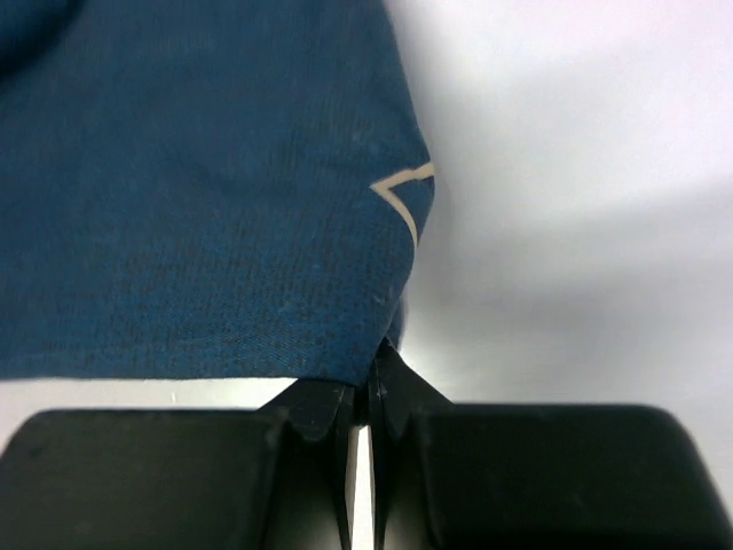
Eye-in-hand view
Would the surface at <318, 204> be farther from the viewpoint than the surface at <152, 158>? (Y/N) N.
How far apart, point to point, are the surface at <464, 496> and the surface at <512, 199>? I need it in cm. 21.8cm.
Would the surface at <142, 369> be more than 40cm from the camera in this shot? (Y/N) N.
